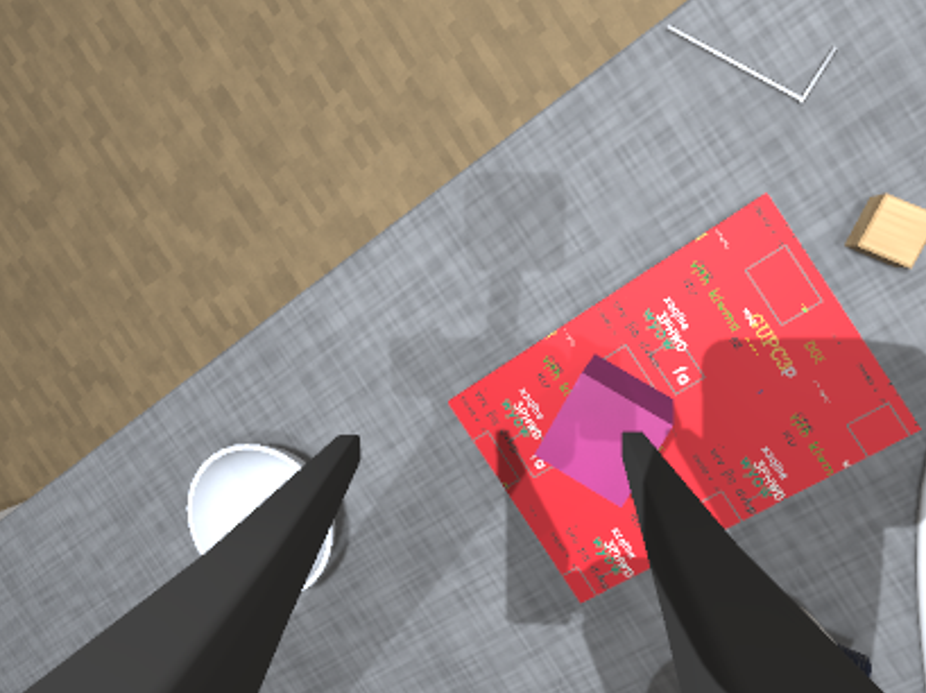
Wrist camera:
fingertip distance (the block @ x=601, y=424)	0.118 metres.
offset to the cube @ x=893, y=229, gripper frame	Right by 0.167 metres / up by 0.035 metres / forward by 0.127 metres.
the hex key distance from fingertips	0.230 metres.
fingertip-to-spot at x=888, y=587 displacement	Right by 0.191 metres / down by 0.144 metres / forward by 0.116 metres.
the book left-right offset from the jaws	Right by 0.104 metres.
